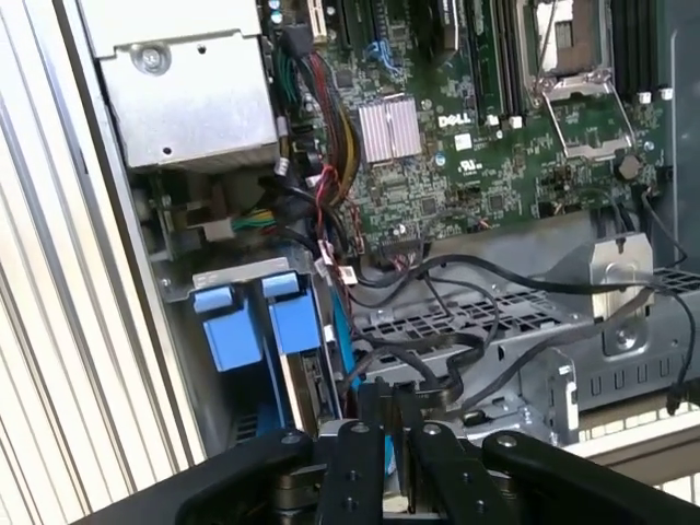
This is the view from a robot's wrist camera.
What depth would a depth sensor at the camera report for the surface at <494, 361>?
29.8 cm

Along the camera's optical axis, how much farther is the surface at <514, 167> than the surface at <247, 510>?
25.8 cm

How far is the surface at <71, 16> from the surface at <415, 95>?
23.8 cm

